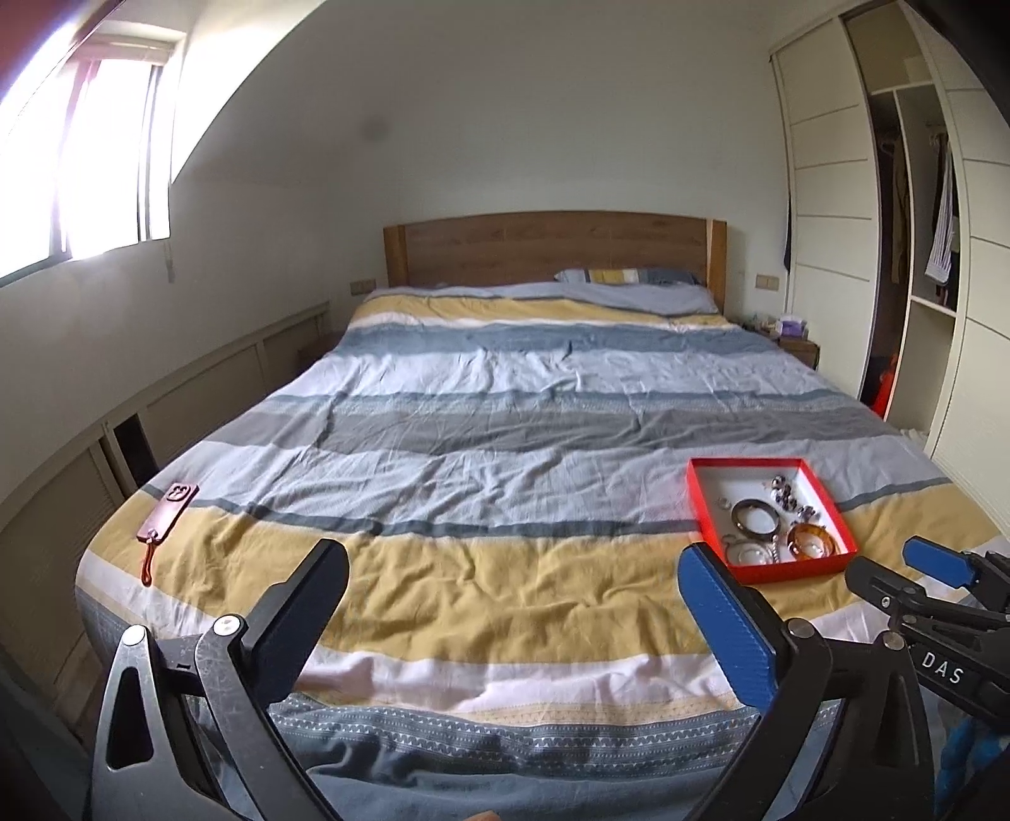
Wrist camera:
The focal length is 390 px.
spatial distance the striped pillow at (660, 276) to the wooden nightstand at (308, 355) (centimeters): 194.2
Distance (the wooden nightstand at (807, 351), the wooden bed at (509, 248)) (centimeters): 170.4
